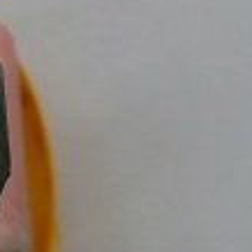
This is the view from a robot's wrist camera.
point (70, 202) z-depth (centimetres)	20.9
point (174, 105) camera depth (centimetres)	23.7
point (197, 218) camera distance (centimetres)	21.3
